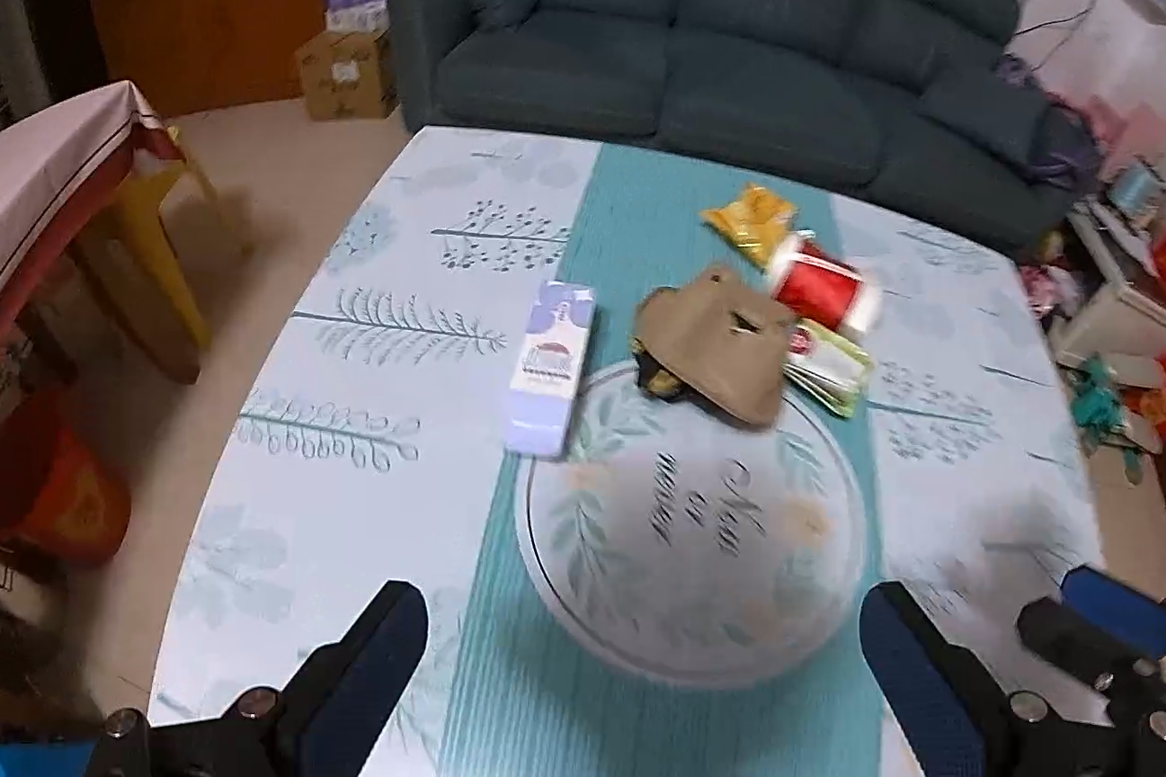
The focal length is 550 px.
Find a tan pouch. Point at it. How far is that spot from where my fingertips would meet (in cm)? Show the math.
Where the fingertips would meet: pixel (635, 580), depth ≈ 13.1 cm
Tan pouch: pixel (721, 336), depth ≈ 28.7 cm
Forward = object depth - fingertip depth = 28.7 - 13.1 = 15.6 cm
Right of the fingertips ≈ 4.5 cm
Down from the fingertips ≈ -8.7 cm
Total distance = √(forward² + right² + down²) = √(15.6² + 4.5² + (-8.7)²) = 18.4 cm
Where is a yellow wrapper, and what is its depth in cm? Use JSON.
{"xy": [756, 218], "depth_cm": 40.9}
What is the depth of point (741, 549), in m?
0.295
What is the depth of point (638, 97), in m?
1.165
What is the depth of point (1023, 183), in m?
1.238
